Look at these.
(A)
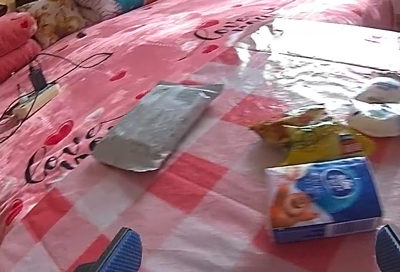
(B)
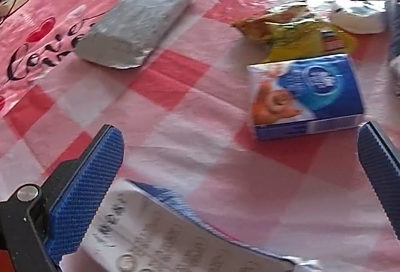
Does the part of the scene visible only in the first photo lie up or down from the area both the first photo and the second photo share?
up
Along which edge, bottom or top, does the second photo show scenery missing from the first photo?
bottom
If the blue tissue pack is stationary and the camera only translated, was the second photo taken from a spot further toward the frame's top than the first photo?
no
